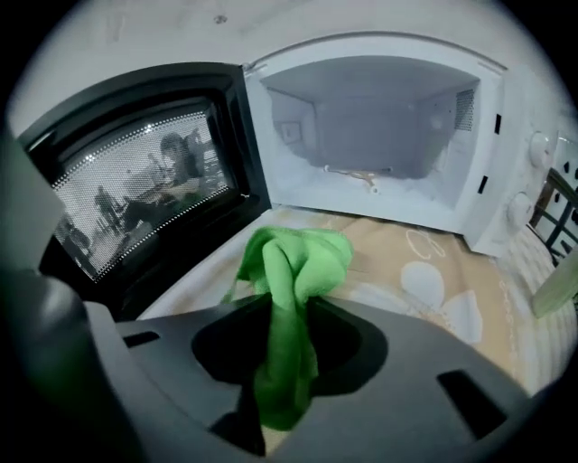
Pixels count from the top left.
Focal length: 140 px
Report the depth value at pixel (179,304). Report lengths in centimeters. 12.6 cm.
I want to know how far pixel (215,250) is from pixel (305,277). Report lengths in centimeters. 14.4 cm.
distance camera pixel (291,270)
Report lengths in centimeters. 10.0 cm.
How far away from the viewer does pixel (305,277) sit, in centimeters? 9.7 cm.
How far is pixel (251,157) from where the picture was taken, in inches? 7.3 in.
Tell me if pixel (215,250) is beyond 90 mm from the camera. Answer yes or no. Yes.
